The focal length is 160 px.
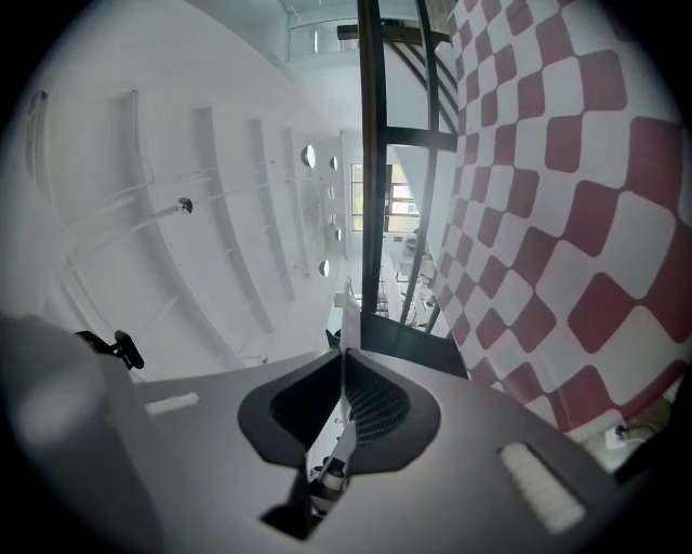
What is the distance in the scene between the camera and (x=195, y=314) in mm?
2175

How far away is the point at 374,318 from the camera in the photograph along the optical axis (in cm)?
62.8

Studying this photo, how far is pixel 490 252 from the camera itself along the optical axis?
304mm

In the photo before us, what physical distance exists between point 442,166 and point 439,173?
3.2 centimetres

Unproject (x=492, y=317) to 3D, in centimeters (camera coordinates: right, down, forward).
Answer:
(31.9, 9.8, 28.5)

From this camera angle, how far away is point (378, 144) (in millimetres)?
471

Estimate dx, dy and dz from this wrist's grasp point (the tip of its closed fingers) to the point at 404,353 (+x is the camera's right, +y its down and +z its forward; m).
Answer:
(0.276, 0.320, 0.589)

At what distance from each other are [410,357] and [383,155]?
852 millimetres

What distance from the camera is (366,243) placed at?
0.672m

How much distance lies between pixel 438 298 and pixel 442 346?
211 millimetres

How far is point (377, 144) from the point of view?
47.0 cm

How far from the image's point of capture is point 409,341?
630 mm

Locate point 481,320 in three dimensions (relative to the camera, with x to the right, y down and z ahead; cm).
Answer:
(32.4, 11.6, 32.3)

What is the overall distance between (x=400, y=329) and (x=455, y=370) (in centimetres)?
34.4

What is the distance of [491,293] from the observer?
0.297 meters

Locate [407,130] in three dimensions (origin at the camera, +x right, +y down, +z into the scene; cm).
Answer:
(20.8, -49.3, 44.5)

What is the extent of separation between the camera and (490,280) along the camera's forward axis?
30.3 centimetres

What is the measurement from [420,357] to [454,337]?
0.306m

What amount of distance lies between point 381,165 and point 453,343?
73.3 cm
